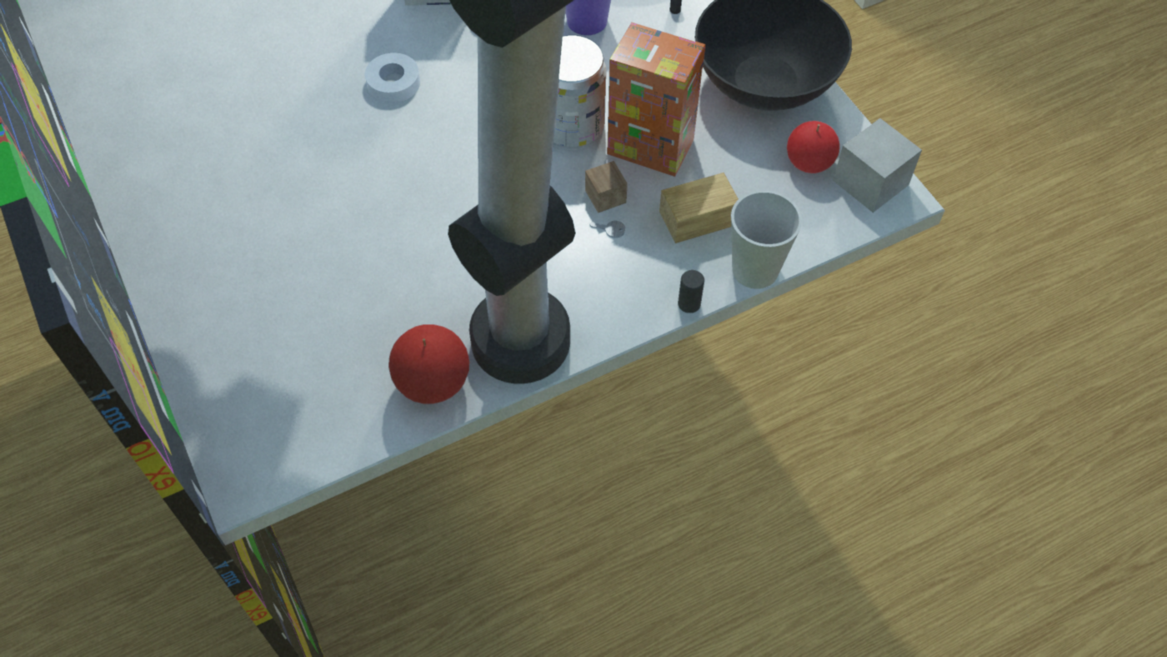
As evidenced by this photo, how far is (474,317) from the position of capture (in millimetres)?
1268

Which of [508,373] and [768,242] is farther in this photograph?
[768,242]

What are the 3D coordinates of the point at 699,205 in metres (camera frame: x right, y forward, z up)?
(0.132, 1.339, 0.139)

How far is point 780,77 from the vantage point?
1496mm

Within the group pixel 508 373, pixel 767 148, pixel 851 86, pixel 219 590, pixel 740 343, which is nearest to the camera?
pixel 508 373

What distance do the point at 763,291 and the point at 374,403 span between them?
1.470ft

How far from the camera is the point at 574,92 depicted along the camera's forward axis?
1.357 meters

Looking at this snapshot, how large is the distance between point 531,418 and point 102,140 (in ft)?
3.259

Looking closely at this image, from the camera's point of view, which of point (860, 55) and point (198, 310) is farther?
point (860, 55)

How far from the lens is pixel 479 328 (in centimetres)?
126.0

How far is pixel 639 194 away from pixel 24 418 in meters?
1.412

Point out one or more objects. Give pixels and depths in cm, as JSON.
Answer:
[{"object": "box", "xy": [653, 97], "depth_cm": 131.9}]

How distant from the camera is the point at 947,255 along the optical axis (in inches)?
94.91

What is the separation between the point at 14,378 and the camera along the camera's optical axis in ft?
7.402

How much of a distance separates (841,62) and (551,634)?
1.070 m

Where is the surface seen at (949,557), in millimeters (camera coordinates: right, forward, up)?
(639, 2068, -400)

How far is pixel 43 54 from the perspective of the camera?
1.521 meters

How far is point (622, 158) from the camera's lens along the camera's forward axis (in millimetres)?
1428
